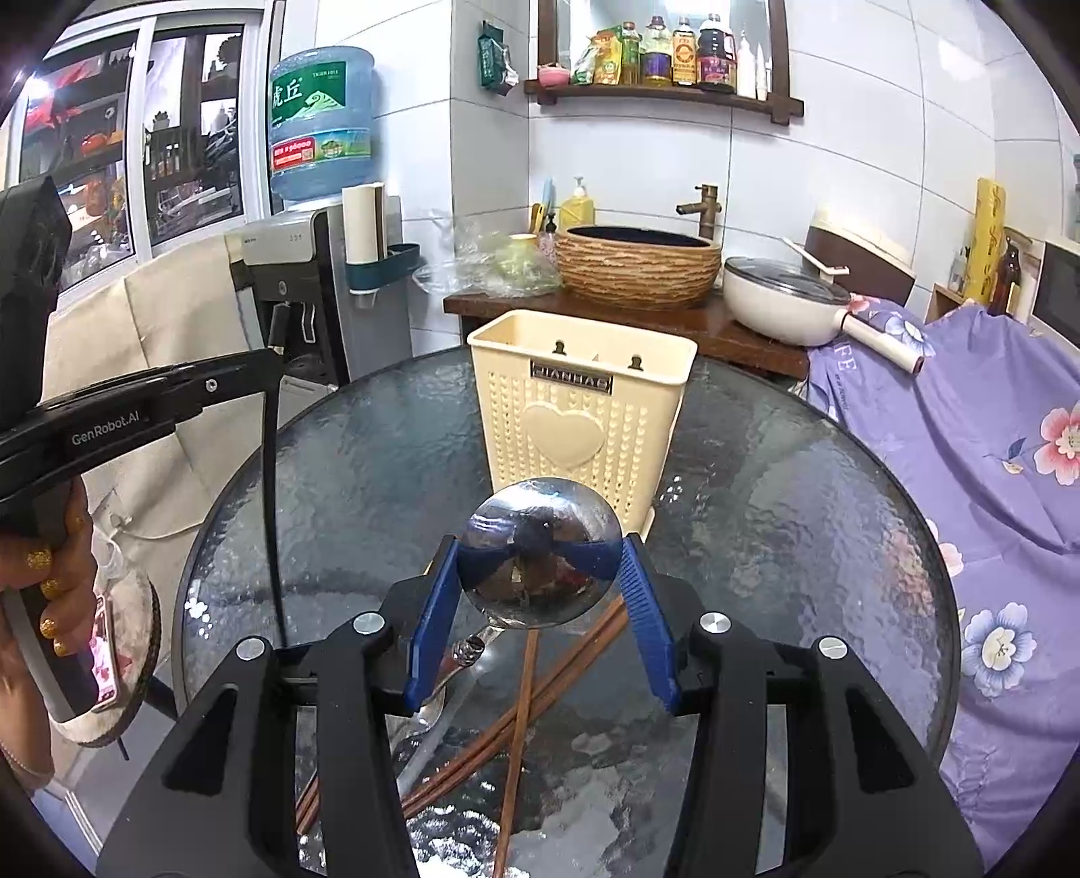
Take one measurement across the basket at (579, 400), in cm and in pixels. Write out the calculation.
Physical size ≈ 13.2 cm
Opposite edges: (477, 388), (670, 439)
Apparent size = sqrt((670 - 477)^2 + (439 - 388)^2) = 200 px
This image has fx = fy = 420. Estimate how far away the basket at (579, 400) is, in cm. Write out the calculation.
Distance from the camera = focal length * physical size / apparent size = 420 * 13.2 / 200 = 27.7 cm
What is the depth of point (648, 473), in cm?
26.3
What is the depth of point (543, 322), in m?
0.31
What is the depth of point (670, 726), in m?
0.20
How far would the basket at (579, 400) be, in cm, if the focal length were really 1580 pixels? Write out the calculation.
Distance from the camera = focal length * physical size / apparent size = 1580 * 13.2 / 200 = 104.3 cm
